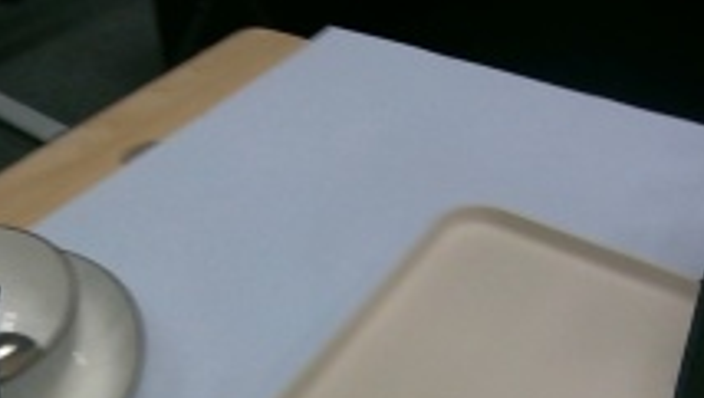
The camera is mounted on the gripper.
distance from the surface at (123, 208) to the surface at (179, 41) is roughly 52.5 in
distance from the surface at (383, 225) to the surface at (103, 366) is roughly 8.2 in
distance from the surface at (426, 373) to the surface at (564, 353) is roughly 3.0 in
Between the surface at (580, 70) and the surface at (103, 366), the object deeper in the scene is the surface at (580, 70).
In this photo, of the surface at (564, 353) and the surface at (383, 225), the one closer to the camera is the surface at (564, 353).
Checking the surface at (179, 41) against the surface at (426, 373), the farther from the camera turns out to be the surface at (179, 41).
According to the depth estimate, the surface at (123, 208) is 18.8 in from the camera.
